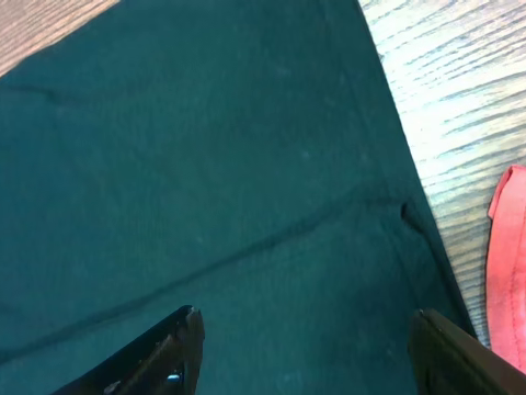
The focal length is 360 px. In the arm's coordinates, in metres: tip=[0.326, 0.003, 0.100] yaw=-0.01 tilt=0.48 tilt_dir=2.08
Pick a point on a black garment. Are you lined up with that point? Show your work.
Black garment: pixel (187, 175)
Spot straight below the gripper: (353, 255)
Gap right in the image: about -0.108 m
Gap up in the image: about 0.046 m
Image right, in the arm's axes = (cos(yaw), sin(yaw)) = (cos(-0.01), sin(-0.01)) = (1.000, -0.010)
Image up, in the arm's axes = (-sin(yaw), cos(yaw)) = (0.010, 1.000)
Move = gap right * image right + gap up * image up = -0.108 * (1.000, -0.010) + 0.046 * (0.010, 1.000) = (-0.108, 0.047) m
Goal = tip + move = (0.326, 0.003) + (-0.108, 0.047) = (0.218, 0.050) m
Length of the move = sqrt((-0.108)^2 + 0.047^2) = 0.118 m
Lined up (within 0.02 m)? 0.118 >= 0.02, so no
